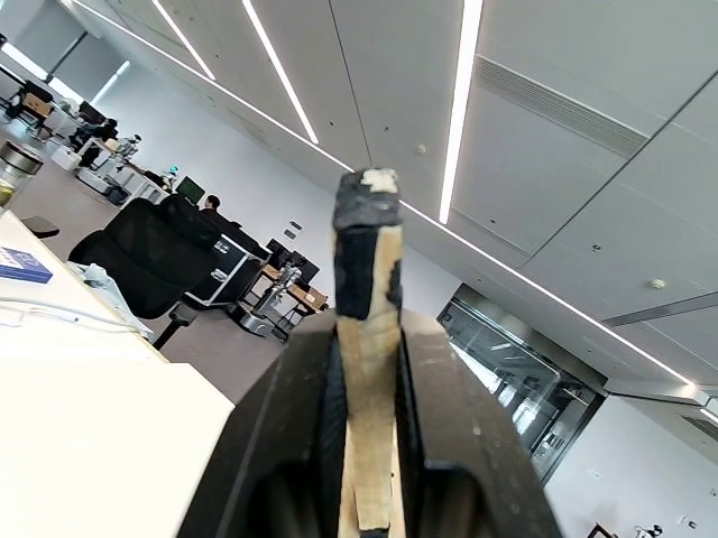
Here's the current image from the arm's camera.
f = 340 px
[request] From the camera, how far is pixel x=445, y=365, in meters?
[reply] approx. 0.065 meters
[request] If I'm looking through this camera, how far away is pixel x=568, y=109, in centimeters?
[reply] approx. 187.9 centimeters
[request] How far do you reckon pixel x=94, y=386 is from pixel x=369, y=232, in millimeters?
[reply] approx. 605 millimeters
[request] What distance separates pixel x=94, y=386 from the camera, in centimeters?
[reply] approx. 49.6 centimeters
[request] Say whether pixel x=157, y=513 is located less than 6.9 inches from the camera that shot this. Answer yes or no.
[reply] no
